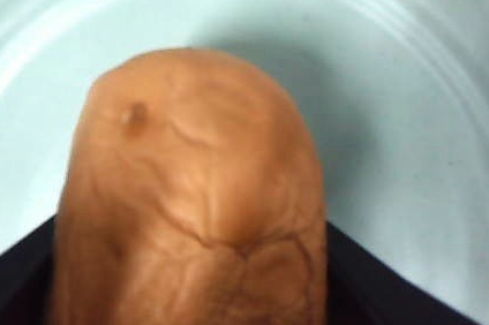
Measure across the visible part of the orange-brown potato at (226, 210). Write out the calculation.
Physical size ≈ 4.4 cm
Edge pixels: (59, 210), (323, 210)
Size in pixels = 323 - 59 = 264 px
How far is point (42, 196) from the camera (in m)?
0.142
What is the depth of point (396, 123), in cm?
12.6
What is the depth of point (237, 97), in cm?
8.8
